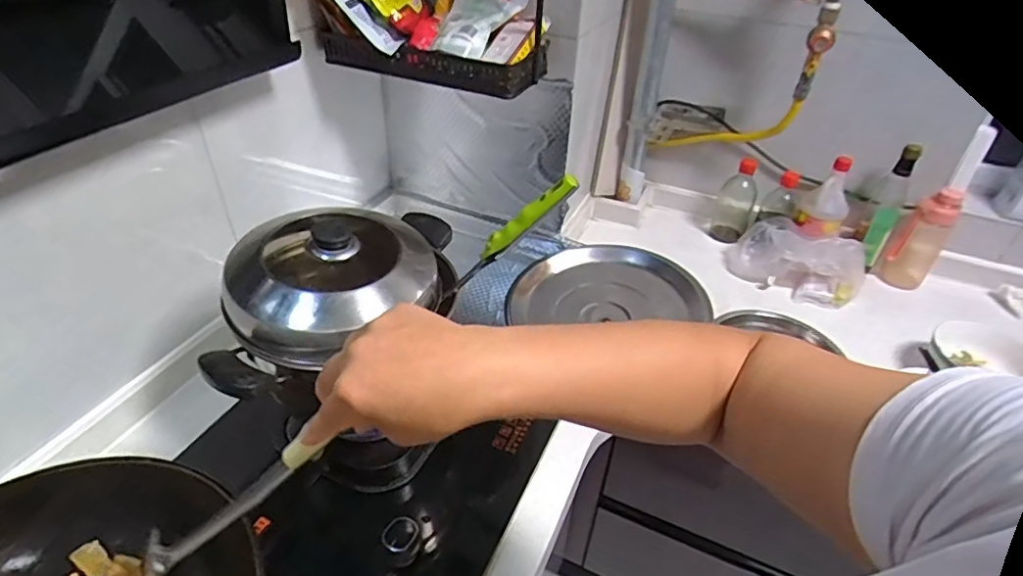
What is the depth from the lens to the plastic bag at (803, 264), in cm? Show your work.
Edge pixels: (728, 249), (864, 282)
Physical size parallel to the image plane ~ 29.8 cm
Apparent size = sqrt((864 - 728)**2 + (282 - 249)**2) = 140 px
Focal length ~ 570 px
Distance from the camera = focal length * physical size / apparent size = 570 * 29.8 / 140 = 121.3 cm
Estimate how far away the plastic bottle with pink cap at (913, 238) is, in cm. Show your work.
Edge pixels: (950, 187), (891, 286)
Physical size parallel to the image plane ~ 23.7 cm
Apparent size = sqrt((950 - 891)**2 + (286 - 187)**2) = 115 px
Distance from the camera = focal length * physical size / apparent size = 570 * 23.7 / 115 = 117.5 cm
